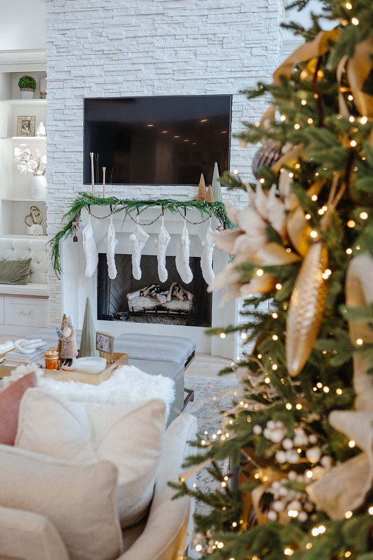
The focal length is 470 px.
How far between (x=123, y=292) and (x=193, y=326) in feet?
2.51

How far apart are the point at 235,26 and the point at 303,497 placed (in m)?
3.92

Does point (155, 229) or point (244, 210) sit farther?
point (155, 229)

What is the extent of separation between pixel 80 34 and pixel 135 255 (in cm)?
201

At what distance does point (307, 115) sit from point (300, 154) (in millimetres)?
58

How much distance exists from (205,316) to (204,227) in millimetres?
798

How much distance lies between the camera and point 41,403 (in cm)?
97

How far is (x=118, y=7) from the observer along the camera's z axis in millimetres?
3992

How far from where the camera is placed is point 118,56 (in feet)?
13.3

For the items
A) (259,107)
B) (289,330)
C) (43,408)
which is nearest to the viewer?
(289,330)

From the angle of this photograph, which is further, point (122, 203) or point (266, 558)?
point (122, 203)

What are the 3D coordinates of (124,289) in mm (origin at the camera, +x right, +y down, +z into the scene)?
(-590, 88, 4422)

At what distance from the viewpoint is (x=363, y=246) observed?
0.55 metres

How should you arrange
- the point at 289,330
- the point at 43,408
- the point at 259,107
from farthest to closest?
the point at 259,107 → the point at 43,408 → the point at 289,330

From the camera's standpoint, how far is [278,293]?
674 millimetres

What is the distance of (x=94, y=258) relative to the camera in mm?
4121

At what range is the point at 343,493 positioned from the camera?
0.57 metres

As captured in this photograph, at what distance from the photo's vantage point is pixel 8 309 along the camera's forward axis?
4.52m

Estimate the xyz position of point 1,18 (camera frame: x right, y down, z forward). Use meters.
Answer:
(-1.85, -2.62, 4.69)

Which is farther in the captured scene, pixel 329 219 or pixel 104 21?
pixel 104 21

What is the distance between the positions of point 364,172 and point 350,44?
0.16 m

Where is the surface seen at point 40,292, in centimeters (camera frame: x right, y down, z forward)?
(-139, 12, 446)

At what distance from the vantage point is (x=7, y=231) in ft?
16.8
